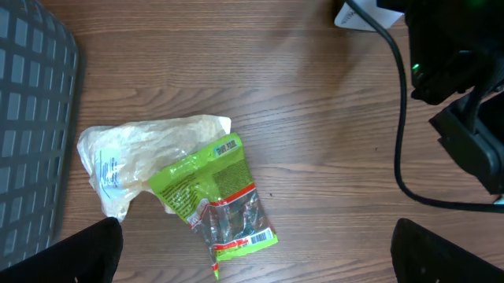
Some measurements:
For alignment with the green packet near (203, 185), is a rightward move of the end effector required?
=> No
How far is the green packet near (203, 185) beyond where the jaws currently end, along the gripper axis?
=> 0.227 m
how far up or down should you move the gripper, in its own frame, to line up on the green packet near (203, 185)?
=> 0.142 m down
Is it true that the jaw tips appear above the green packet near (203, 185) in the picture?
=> No
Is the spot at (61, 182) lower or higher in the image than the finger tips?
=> Higher
